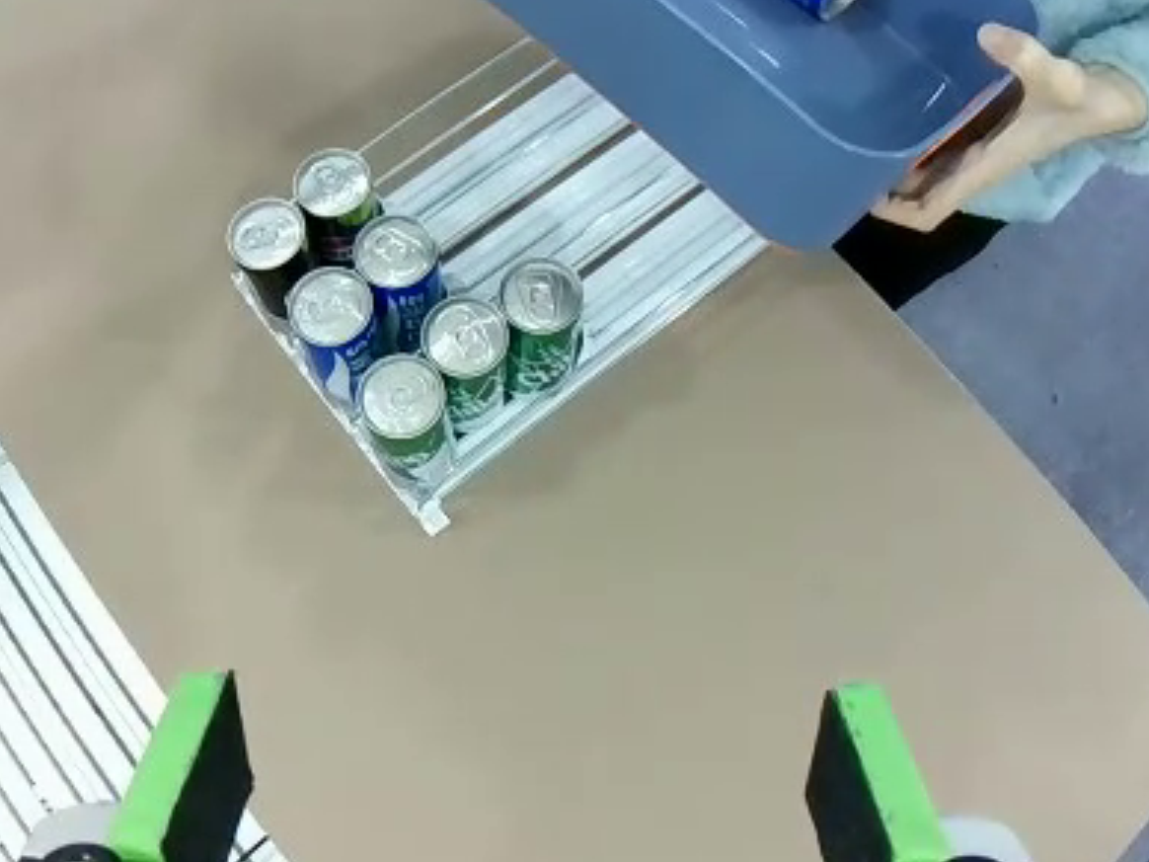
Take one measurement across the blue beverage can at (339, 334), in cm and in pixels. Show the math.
Physical size ≈ 4.5 cm
Edges: (306, 350), (374, 319)
Apparent size = √((374 - 306)² + (350 - 319)²) = 75 px
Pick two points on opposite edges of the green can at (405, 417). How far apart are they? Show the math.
Physical size ≈ 4.8 cm
Edges: (362, 417), (445, 417)
Apparent size = 445 - 362 = 83 px
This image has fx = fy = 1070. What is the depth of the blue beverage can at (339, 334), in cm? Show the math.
Depth = focal length × physical size / apparent size = 1070 × 4.5 / 75 = 64.2 cm
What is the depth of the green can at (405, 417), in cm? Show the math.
Depth = focal length × physical size / apparent size = 1070 × 4.8 / 83 = 61.9 cm
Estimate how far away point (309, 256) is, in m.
0.72
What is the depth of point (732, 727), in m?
0.69
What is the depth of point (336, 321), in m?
0.63
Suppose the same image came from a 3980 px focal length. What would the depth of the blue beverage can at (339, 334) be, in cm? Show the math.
Depth = focal length × physical size / apparent size = 3980 × 4.5 / 75 = 238.8 cm
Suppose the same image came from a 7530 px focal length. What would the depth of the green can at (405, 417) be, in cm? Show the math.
Depth = focal length × physical size / apparent size = 7530 × 4.8 / 83 = 435.5 cm
